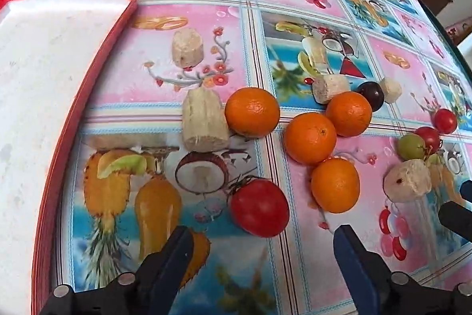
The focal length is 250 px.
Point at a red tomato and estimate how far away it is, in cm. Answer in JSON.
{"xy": [258, 204], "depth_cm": 12.9}
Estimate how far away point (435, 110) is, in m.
0.268
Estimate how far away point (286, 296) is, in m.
0.137
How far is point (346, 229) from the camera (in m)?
0.099
